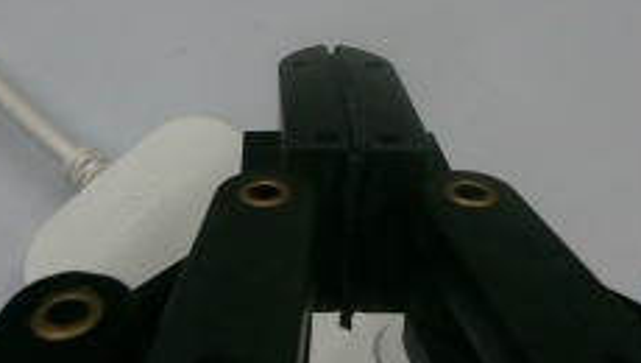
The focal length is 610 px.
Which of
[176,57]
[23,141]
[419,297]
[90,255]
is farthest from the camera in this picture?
[176,57]

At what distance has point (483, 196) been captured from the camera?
81mm

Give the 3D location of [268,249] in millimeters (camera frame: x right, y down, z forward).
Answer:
(-6, 8, 69)

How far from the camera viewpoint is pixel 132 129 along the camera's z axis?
0.21m

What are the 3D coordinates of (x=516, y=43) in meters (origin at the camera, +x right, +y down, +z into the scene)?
(0.075, -0.053, 0.232)

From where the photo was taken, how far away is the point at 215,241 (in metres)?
0.07

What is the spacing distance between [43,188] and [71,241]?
1.94 inches

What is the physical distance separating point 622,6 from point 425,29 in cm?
8.2

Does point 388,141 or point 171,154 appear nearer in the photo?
point 388,141

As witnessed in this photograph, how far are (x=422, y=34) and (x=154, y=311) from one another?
0.610ft

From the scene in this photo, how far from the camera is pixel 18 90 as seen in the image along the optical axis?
211 millimetres

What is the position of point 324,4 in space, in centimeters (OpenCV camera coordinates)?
(0.2, -7.1, 23.7)

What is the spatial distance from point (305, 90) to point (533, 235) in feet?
0.15

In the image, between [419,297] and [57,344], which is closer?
[57,344]

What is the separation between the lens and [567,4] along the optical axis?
24.2 centimetres

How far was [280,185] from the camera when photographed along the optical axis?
8.0cm

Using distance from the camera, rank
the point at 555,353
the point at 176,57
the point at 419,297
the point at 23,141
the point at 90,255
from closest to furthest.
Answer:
the point at 555,353 → the point at 419,297 → the point at 90,255 → the point at 23,141 → the point at 176,57

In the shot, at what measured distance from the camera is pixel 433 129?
0.21 m

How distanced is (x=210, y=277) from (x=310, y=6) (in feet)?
0.62

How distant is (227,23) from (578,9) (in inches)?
5.50

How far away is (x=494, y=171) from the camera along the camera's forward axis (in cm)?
20.5

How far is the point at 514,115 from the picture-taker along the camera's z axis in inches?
8.49
